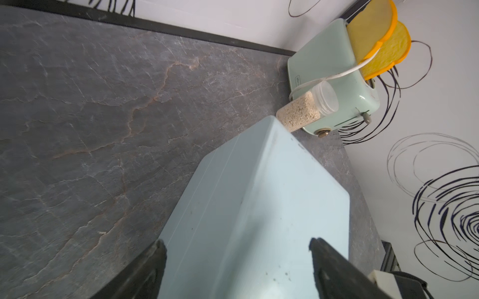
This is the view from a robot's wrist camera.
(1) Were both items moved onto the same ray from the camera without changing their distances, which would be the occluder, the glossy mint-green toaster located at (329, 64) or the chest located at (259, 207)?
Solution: the chest
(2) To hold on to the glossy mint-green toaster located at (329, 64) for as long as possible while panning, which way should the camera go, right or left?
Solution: right
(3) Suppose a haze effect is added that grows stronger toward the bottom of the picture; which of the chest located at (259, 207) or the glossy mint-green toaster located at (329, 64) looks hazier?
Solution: the chest
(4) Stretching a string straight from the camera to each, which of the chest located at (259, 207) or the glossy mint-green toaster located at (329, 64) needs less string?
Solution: the chest
